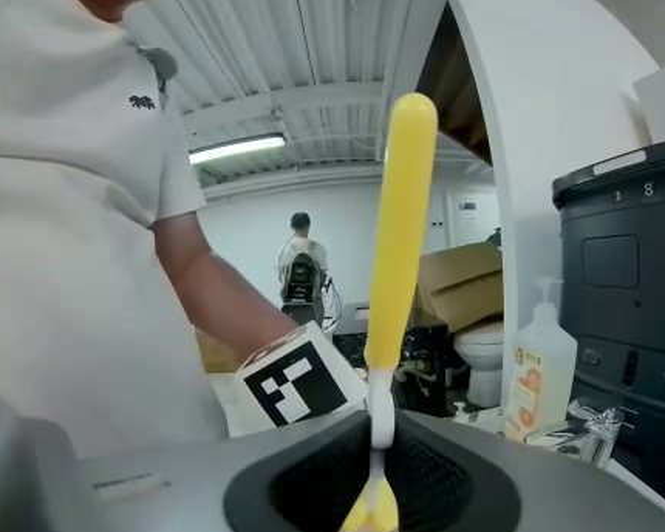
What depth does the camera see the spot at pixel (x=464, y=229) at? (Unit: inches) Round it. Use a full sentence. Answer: The camera is separated from the spot at pixel (x=464, y=229) by 134in.
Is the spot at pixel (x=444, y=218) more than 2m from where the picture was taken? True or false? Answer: true
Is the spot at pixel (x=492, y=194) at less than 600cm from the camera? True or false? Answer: true
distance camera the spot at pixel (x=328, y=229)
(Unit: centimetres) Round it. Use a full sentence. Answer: The camera sees the spot at pixel (x=328, y=229) at a depth of 376cm.
